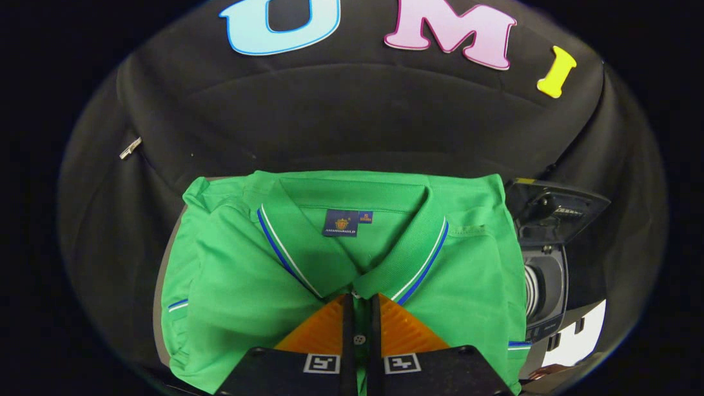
Question: Which of the two, the green polo shirt at x=238, y=286 or the surface at x=508, y=167, is further from the camera?
Answer: The surface at x=508, y=167.

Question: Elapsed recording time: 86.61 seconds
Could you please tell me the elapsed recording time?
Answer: 86.61 seconds

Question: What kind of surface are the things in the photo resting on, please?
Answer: Black fabric

Question: Find the depth of the surface at x=445, y=100. No need to be exact.
Answer: Approximately 54 centimetres.

Question: From where this photo was taken, how far away is the surface at x=481, y=158? No need to be exact.
Answer: Approximately 74 centimetres.

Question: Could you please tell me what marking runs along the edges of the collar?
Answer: Blue and white stripes

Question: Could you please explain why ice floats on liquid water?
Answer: Ice floats because it is less dense than liquid water.

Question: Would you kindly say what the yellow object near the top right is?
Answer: It is a yellow cutout shaped like the letter I.

